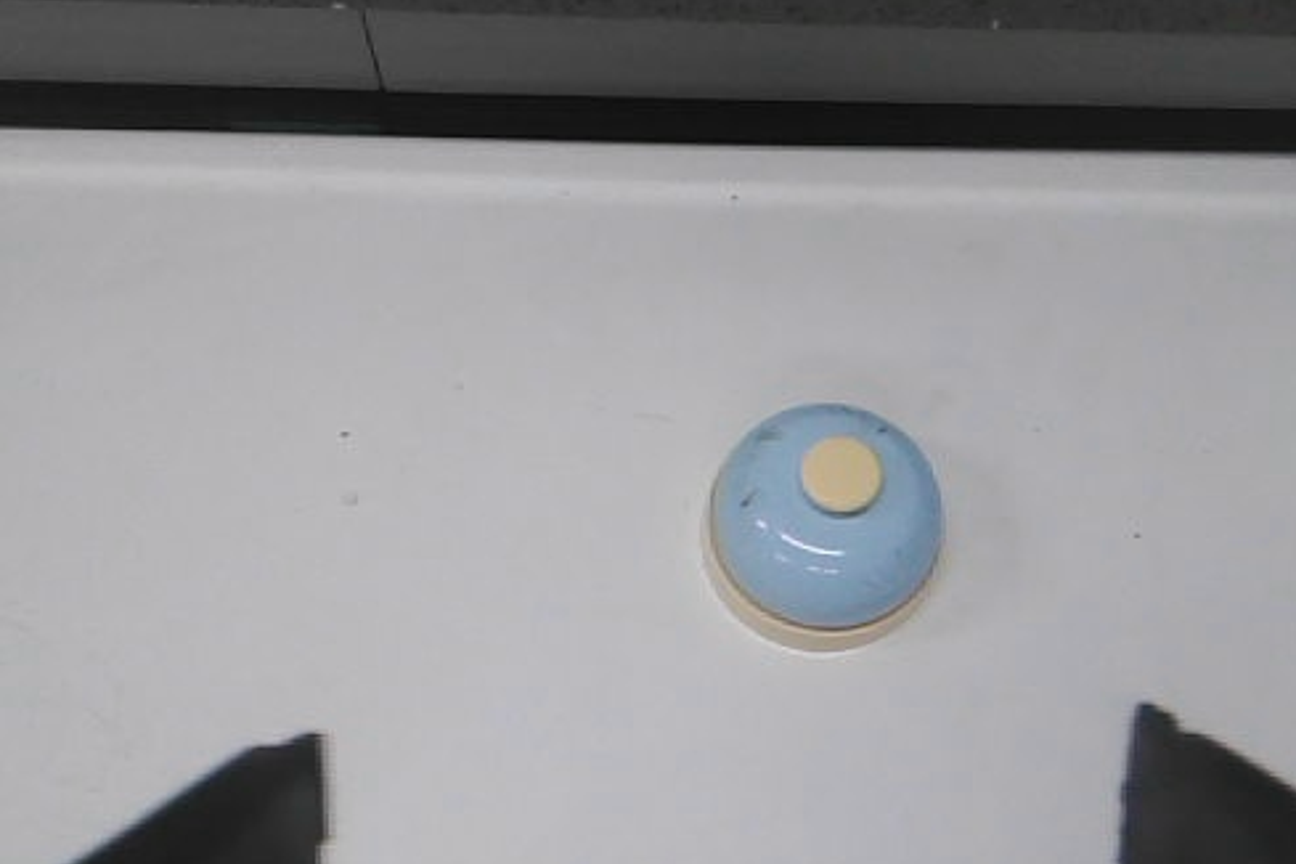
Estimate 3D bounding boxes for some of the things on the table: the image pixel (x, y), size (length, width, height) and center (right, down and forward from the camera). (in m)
1. blue round button: [828, 515]; [0.055, 0.052, 0.040]; [0.045, 0.024, 0.326] m

